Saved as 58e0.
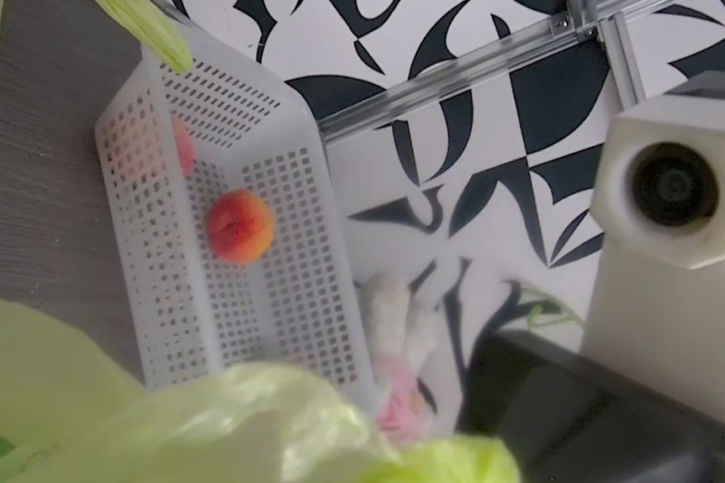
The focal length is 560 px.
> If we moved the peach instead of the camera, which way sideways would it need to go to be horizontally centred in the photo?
right
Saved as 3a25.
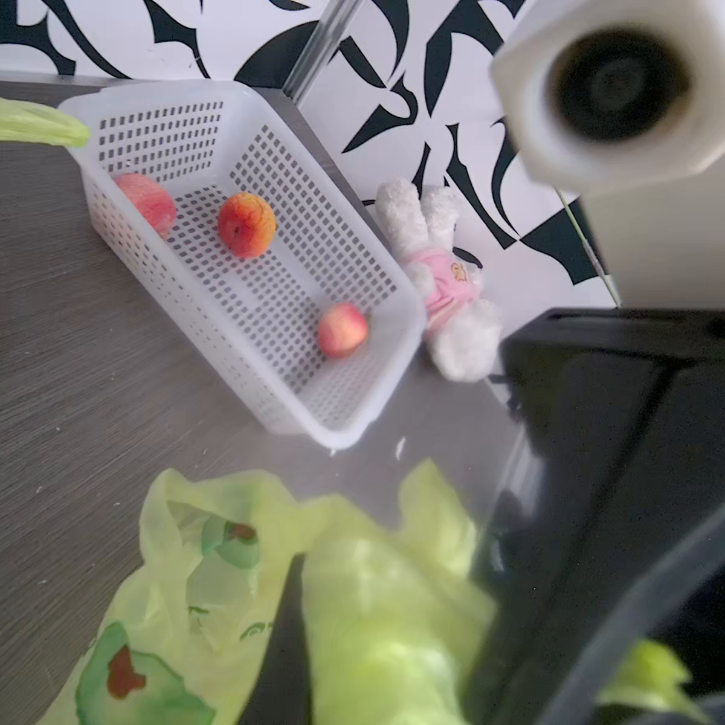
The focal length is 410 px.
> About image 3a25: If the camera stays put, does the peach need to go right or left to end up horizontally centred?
right
